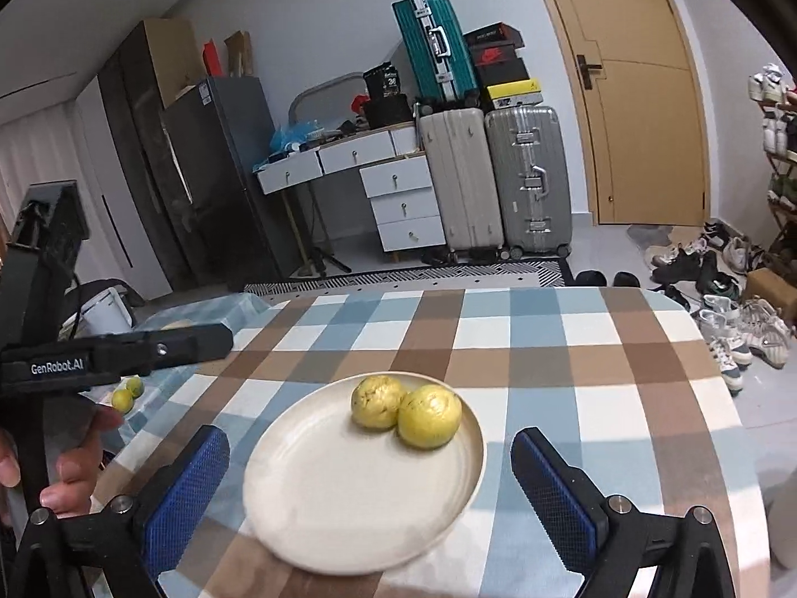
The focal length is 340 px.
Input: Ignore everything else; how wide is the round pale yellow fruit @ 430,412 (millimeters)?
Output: 49
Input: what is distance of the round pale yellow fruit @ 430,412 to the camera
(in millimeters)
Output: 249
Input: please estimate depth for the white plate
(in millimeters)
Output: 250
